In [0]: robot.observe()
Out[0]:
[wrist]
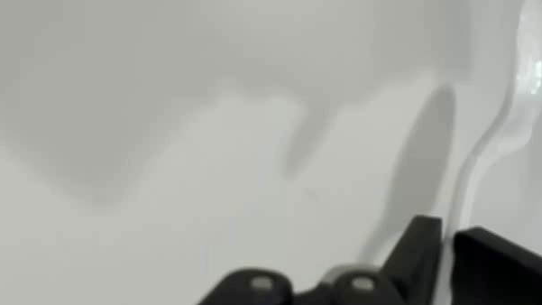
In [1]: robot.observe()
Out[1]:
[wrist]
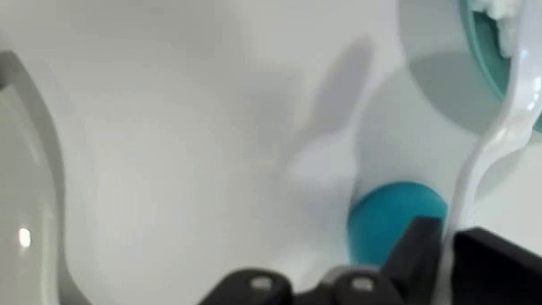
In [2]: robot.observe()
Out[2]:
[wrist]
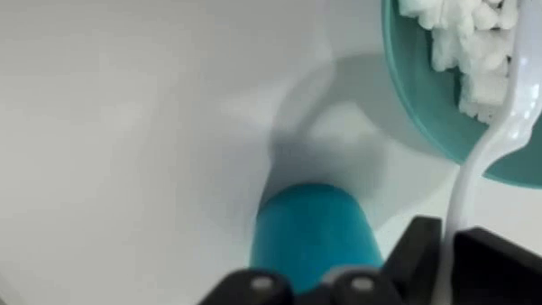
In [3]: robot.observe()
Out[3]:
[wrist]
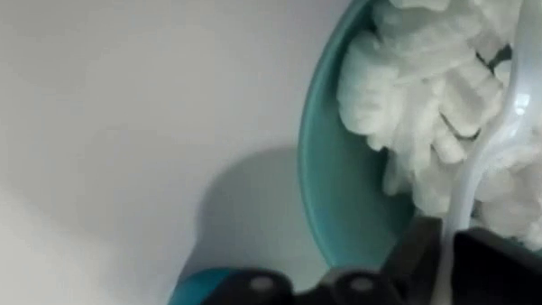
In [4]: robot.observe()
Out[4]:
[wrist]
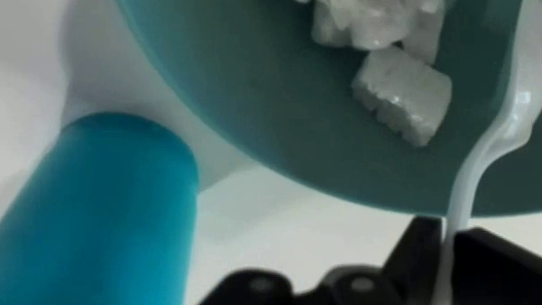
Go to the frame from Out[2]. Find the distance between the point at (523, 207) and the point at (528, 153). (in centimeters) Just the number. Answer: 9.4
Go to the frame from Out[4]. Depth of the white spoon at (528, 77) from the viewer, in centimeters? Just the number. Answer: 17.1
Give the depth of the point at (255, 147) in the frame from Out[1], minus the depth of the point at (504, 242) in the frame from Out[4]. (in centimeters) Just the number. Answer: 21.6
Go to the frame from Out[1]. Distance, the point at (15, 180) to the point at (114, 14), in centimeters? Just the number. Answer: 9.3
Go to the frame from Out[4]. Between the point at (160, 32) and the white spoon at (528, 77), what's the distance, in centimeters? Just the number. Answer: 9.6
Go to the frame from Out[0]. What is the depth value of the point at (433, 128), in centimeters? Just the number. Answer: 25.4
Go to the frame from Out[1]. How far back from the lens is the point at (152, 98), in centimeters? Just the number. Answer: 34.2
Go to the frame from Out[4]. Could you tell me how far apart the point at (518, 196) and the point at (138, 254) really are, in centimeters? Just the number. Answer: 12.5
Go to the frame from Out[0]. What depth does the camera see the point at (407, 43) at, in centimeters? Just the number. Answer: 25.1
